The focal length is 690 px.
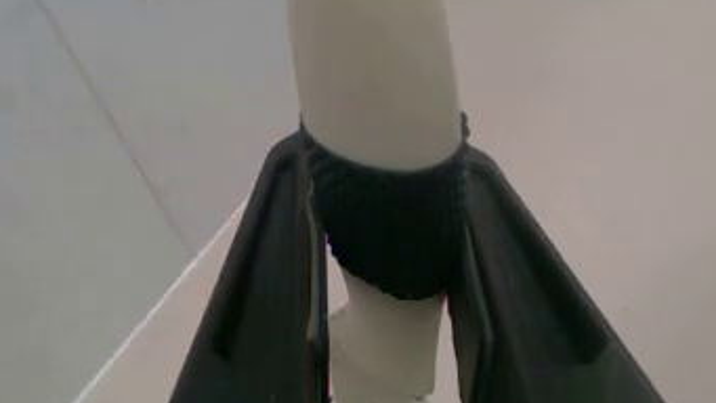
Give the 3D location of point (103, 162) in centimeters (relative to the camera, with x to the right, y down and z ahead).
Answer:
(-24.6, -3.8, 66.1)

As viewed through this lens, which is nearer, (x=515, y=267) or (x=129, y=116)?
(x=515, y=267)

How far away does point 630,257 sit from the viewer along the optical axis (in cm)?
61.7

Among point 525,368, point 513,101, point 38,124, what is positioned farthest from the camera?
point 513,101

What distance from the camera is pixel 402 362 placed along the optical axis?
0.379 ft

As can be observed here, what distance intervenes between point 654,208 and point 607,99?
0.636 ft

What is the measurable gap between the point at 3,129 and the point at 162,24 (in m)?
0.198

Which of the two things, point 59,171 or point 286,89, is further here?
point 286,89

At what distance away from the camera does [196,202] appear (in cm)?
77.4

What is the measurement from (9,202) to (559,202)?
20.17 inches

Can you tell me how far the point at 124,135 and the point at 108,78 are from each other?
5.9 centimetres

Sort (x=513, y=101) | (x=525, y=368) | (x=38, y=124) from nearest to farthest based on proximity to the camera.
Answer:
(x=525, y=368), (x=38, y=124), (x=513, y=101)

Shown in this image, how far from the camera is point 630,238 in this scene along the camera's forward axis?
635 millimetres

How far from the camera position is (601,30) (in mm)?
920

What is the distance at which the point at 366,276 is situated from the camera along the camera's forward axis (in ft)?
0.323

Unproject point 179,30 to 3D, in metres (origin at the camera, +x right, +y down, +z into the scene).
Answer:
(-0.186, -0.179, 0.712)

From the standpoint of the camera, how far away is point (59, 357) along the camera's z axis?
65.6 cm

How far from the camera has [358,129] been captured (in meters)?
0.084

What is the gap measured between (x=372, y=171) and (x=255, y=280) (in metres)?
0.020

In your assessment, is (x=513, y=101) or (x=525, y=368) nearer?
(x=525, y=368)

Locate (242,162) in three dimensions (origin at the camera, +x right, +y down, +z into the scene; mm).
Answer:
(-139, -47, 829)

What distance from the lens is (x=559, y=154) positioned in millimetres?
751
